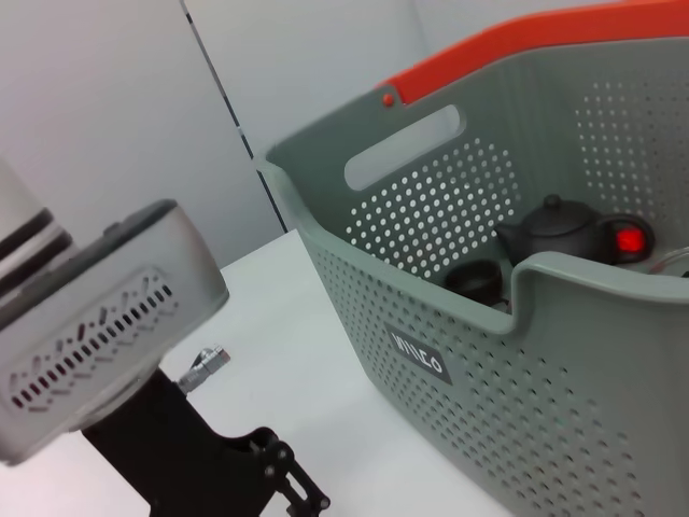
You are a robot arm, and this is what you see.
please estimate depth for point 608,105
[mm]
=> 474
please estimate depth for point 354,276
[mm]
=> 359
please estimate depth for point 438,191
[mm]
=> 522
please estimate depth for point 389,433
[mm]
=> 442
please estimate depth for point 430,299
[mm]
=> 277
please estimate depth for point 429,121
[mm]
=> 944
